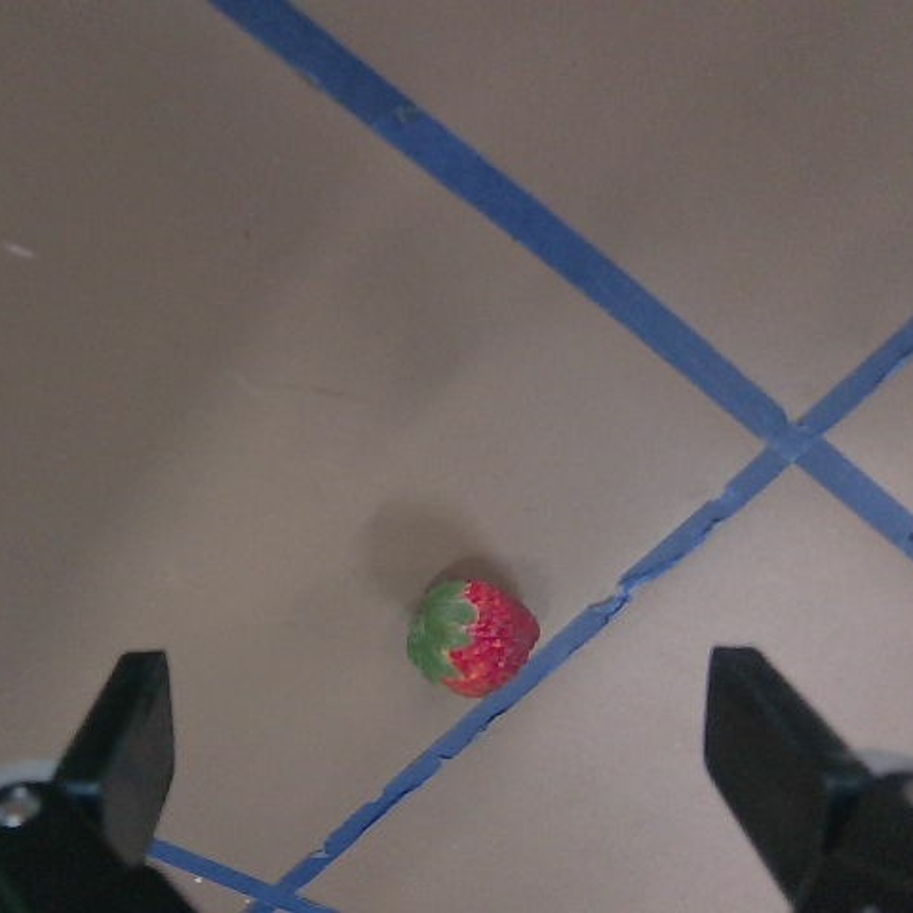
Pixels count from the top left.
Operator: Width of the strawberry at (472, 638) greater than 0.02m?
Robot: Yes.
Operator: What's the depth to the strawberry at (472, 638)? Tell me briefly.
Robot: The distance from the camera to the strawberry at (472, 638) is 0.232m.
